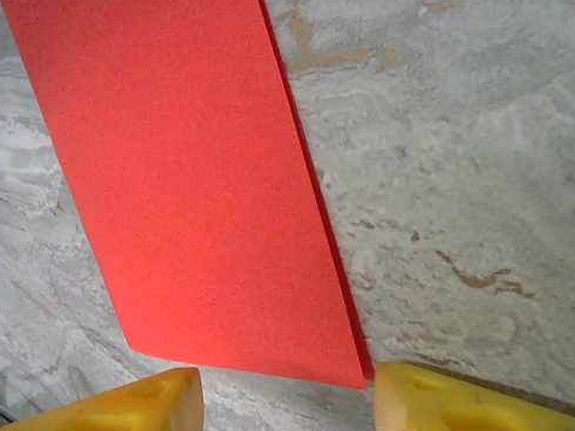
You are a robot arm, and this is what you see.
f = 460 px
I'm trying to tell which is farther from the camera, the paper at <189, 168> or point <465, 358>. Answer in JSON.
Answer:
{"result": "paper at <189, 168>"}
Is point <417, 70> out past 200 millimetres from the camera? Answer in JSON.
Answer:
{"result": false}
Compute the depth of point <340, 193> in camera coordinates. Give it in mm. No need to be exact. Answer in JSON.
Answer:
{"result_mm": 89}
